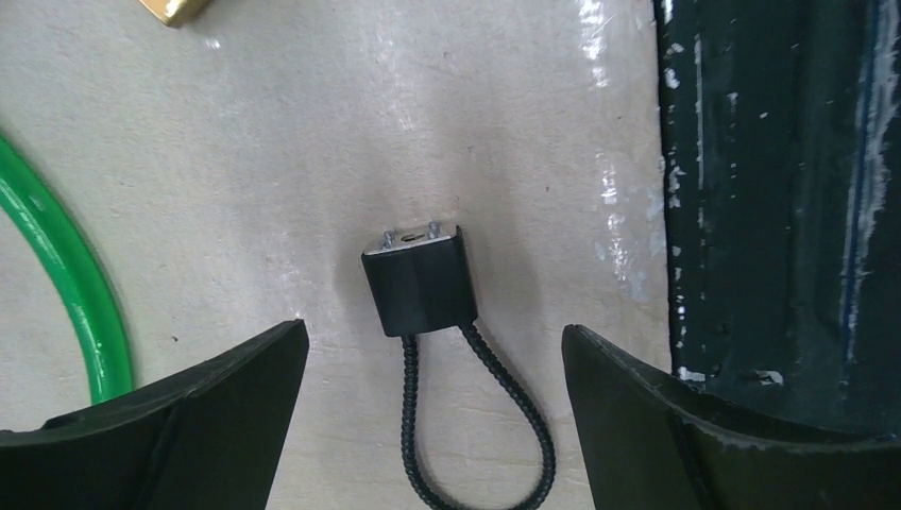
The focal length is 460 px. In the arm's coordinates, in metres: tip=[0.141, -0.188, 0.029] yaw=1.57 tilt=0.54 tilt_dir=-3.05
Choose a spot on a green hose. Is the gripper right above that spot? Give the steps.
Green hose: pixel (32, 207)
Where the gripper would land: (434, 326)
Gap right in the picture ≈ -0.136 m
Gap up in the picture ≈ 0.037 m
Picture right, in the arm's axes = (cos(yaw), sin(yaw)) = (cos(1.57), sin(1.57)) = (0.001, 1.000)
Picture up, in the arm's axes = (-sin(yaw), cos(yaw)) = (-1.000, 0.001)
Move = gap right * picture right + gap up * picture up = -0.136 * (0.001, 1.000) + 0.037 * (-1.000, 0.001) = (-0.037, -0.136) m
New position = tip + move = (0.141, -0.188) + (-0.037, -0.136) = (0.104, -0.324) m
Length of the move = sqrt((-0.037)^2 + (-0.136)^2) = 0.141 m
Lined up (within 0.02 m)? 0.141 >= 0.02, so no
